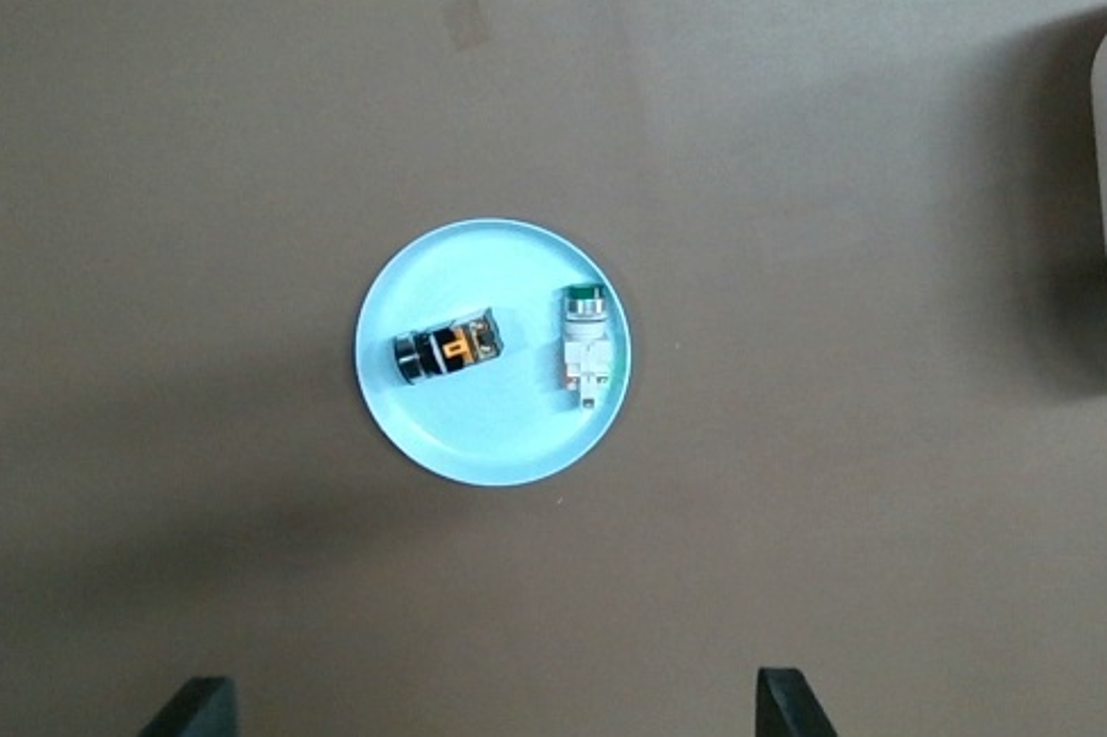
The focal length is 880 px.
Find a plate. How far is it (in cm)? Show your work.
Pixel: (497, 422)
Edge pixels: (357, 352), (629, 352)
Size in the image = 629 - 357 = 272 px
Real size ~ 18.5 cm
Distance = focal length * real size / size in the image = 880 * 18.5 / 272 = 59.9 cm
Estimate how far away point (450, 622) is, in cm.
66.0
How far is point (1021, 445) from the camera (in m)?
0.623
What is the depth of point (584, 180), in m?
0.580
